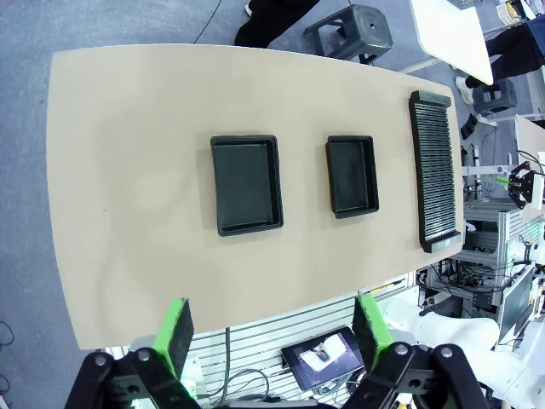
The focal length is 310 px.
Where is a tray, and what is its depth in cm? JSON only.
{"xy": [247, 175], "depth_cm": 62.3}
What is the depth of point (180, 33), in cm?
133.5
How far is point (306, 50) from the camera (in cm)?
166.2
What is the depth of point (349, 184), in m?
0.73
